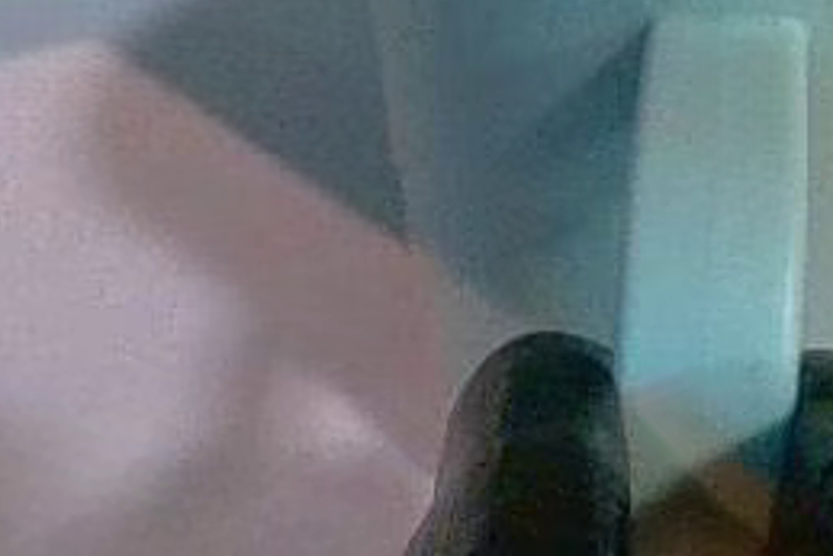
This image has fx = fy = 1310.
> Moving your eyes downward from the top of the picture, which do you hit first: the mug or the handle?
the mug
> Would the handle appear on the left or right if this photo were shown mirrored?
left
